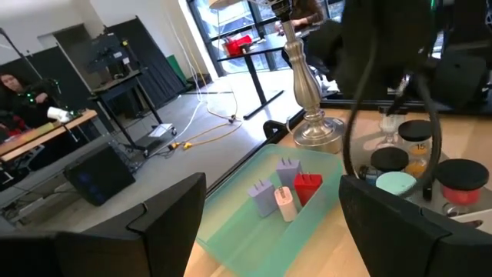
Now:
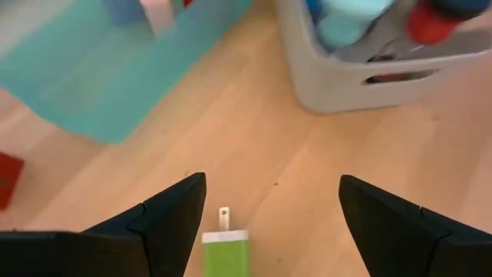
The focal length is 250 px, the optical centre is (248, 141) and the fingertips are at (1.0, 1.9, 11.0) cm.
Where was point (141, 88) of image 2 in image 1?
[282, 256]
